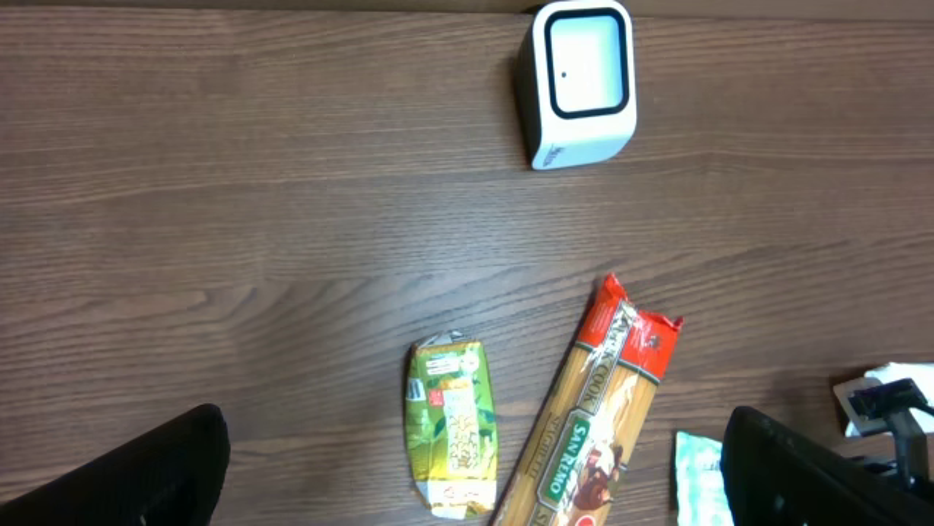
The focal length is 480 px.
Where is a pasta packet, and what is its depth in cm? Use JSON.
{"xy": [569, 474], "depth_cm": 37.5}
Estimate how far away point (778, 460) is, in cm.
7.4
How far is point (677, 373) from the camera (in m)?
0.45
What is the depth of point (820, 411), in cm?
46.8
